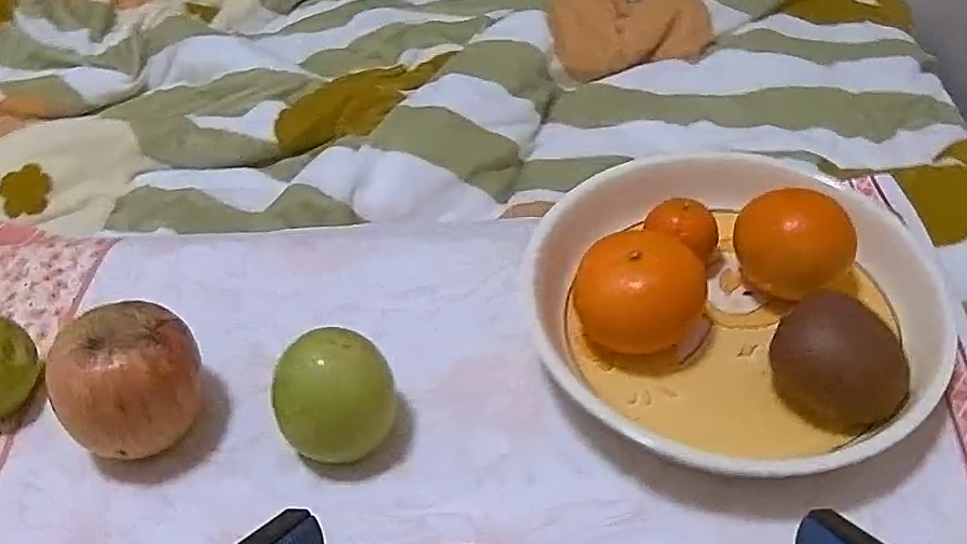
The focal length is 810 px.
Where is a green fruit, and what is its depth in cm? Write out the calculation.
Location: (336, 403)
Endpoints: (335, 327), (335, 463)
Apparent span = 463 − 327 = 136 px
Physical span ≈ 5.5 cm
Depth = focal length × physical span ÷ apparent span = 810 × 5.5 ÷ 136 = 32.8 cm
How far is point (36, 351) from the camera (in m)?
0.353
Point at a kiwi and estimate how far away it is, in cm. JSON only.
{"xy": [840, 369], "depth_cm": 31.9}
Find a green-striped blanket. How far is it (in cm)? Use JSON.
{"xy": [324, 67], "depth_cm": 91.8}
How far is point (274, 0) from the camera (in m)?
1.036
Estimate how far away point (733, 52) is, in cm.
91.1
